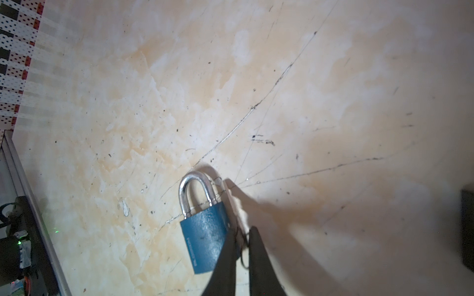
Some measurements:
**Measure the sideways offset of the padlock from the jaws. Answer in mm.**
Best guess: 22 millimeters left.

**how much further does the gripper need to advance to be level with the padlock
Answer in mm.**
13 millimeters in the pointing direction.

